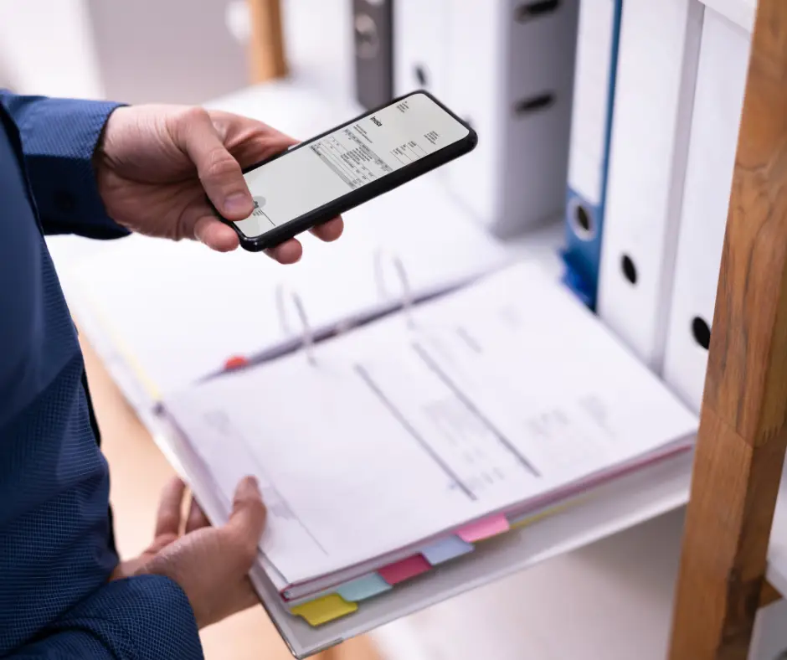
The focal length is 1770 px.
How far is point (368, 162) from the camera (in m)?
1.172
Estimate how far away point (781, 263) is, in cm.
93.7
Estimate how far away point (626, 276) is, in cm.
127.9
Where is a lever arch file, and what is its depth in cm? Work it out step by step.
Position in the image: (424, 442)
Edge pixels: (190, 480), (680, 404)
Apparent size = √((680 - 190)² + (480 - 404)²) = 496 px
Actual size ≈ 34.3 cm
Distance = focal length · actual size / apparent size = 1770 · 34.3 / 496 = 122.4 cm
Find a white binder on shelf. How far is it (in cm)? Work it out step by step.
Position in the image: (707, 203)
Edge pixels: (683, 398), (727, 19)
Apparent size = √((727 - 683)² + (398 - 19)²) = 382 px
Actual size ≈ 24.7 cm
Distance = focal length · actual size / apparent size = 1770 · 24.7 / 382 = 114.4 cm
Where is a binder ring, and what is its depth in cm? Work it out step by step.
Position in the image: (300, 316)
Edge pixels: (280, 284), (315, 362)
Apparent size = √((315 - 280)² + (362 - 284)²) = 85 px
Actual size ≈ 6.3 cm
Distance = focal length · actual size / apparent size = 1770 · 6.3 / 85 = 131.2 cm
